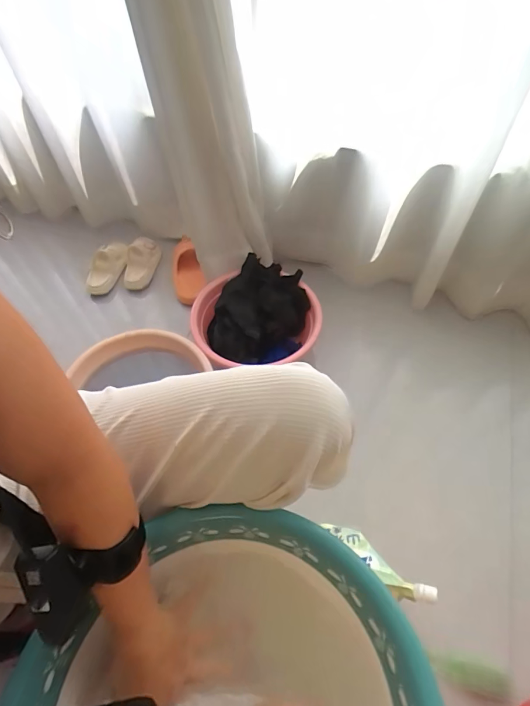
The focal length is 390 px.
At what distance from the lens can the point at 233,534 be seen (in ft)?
1.441

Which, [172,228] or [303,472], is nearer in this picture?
[303,472]

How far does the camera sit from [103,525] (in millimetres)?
307

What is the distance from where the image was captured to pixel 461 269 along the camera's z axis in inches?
39.41

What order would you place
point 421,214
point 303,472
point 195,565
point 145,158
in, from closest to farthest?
point 303,472 < point 195,565 < point 421,214 < point 145,158

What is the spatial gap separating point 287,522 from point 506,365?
0.974 m

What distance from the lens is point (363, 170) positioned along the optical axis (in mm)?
827

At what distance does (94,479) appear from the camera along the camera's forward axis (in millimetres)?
299

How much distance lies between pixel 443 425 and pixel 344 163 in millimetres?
885

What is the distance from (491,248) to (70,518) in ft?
3.332

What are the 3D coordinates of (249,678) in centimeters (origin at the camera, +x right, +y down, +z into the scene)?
(-1.7, 35.4, 42.4)

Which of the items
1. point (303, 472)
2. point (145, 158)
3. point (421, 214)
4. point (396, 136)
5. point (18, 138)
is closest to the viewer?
point (303, 472)

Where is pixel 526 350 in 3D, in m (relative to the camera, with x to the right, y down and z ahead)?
(0.711, -0.006, 1.060)

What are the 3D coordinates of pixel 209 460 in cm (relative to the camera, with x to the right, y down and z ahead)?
(-5.4, 10.4, 37.8)

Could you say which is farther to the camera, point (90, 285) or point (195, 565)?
point (90, 285)

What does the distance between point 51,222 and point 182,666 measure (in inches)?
51.05

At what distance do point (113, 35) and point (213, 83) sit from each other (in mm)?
257

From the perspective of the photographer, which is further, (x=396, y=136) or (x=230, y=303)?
(x=230, y=303)

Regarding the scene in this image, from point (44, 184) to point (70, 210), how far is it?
0.095m

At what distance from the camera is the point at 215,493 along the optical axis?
39.8cm

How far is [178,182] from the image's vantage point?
3.017 feet

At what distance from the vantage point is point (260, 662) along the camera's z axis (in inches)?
17.06

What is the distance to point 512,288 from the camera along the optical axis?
3.219 ft
